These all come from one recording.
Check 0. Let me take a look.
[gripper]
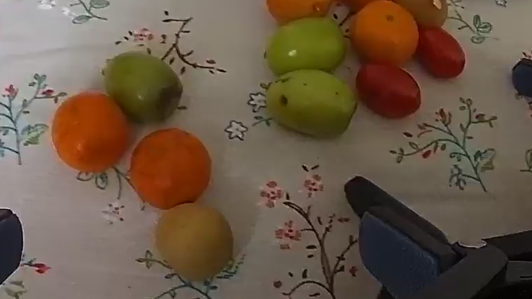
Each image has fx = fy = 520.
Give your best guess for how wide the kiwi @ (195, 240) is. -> About 0.030m.
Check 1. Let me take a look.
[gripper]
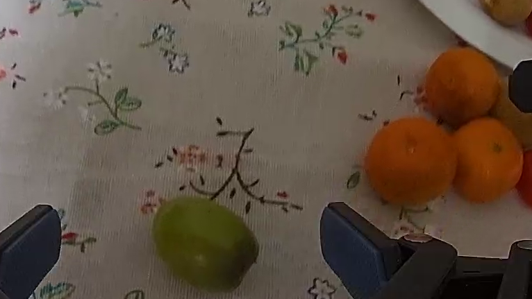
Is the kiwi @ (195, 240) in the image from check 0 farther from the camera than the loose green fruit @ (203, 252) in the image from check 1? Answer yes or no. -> Yes.
